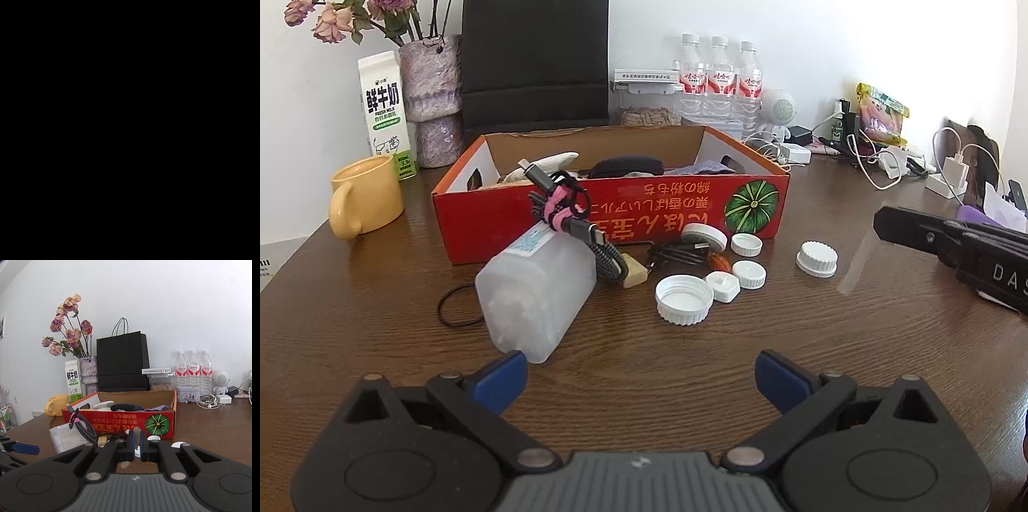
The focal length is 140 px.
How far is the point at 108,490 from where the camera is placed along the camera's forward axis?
4.3cm

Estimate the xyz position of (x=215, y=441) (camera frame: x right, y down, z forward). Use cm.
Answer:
(20.9, 12.5, 27.0)

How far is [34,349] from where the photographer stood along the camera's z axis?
1094mm

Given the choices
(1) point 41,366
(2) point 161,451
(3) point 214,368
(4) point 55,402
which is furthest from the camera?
(1) point 41,366

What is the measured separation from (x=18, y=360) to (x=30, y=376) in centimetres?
31.2

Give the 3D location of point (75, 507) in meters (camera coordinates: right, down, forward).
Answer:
(-0.018, 0.040, 0.033)

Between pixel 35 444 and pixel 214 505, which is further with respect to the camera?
pixel 35 444

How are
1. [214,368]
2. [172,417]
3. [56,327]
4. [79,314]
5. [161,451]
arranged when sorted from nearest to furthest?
[161,451] → [172,417] → [214,368] → [56,327] → [79,314]

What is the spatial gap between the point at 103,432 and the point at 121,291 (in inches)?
30.88

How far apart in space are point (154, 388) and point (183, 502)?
62.0 cm

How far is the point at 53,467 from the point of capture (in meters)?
0.055

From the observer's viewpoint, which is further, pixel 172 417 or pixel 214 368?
pixel 214 368

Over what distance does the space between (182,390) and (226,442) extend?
0.348m

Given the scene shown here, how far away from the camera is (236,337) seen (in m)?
0.554

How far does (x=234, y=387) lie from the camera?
1.897 ft

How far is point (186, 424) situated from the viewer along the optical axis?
1.257 ft

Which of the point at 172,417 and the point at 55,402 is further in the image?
the point at 55,402

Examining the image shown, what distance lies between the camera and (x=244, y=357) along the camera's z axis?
552 mm

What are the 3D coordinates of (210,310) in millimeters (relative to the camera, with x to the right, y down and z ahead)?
(427, -411, 581)

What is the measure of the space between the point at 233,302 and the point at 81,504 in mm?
911

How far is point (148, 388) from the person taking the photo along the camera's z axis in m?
0.681

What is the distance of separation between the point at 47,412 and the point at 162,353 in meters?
0.610

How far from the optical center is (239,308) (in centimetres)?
50.8
